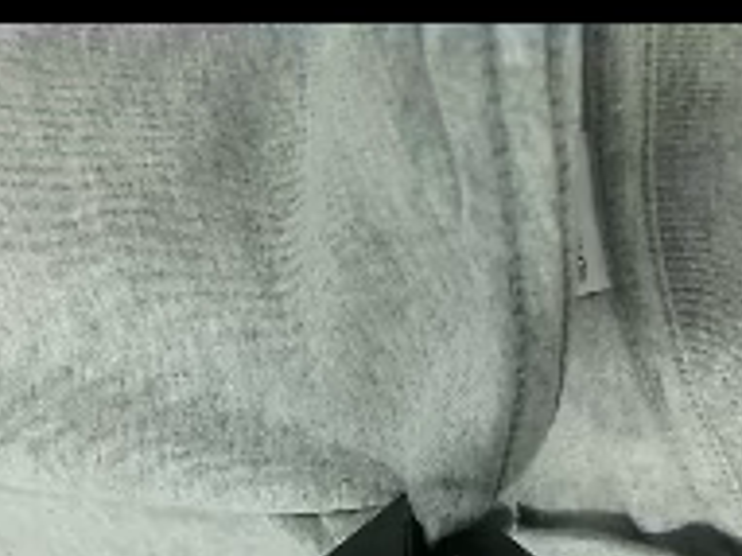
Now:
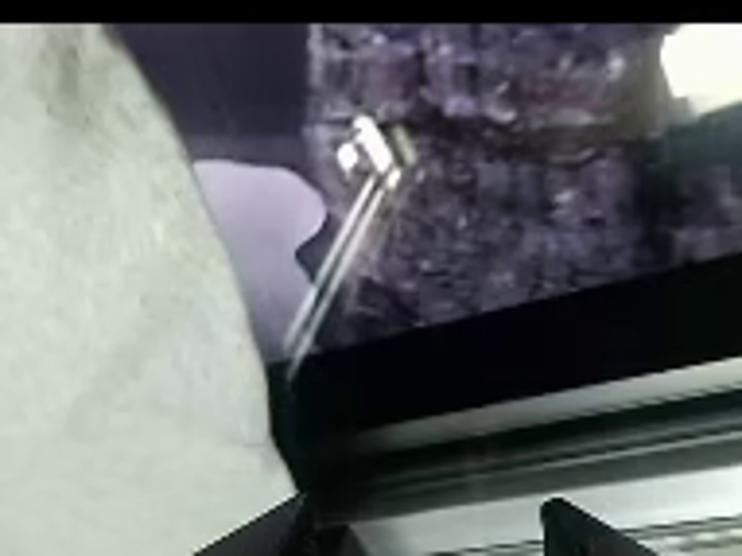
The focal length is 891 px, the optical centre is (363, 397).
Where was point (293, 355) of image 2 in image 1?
out of view
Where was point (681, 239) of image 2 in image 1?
out of view
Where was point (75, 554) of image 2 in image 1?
out of view
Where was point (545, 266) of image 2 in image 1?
out of view
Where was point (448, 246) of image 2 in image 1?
out of view
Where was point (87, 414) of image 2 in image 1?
out of view
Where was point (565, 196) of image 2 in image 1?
out of view
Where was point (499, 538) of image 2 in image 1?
out of view
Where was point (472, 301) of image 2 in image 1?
out of view
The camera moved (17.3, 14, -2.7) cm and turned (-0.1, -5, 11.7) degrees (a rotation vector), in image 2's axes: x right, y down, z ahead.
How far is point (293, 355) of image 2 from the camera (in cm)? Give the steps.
In image 1: out of view, so can't triangulate
Depth ≈ 30.9 cm
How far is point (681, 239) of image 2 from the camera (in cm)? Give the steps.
In image 1: out of view, so can't triangulate
Depth ≈ 25.5 cm
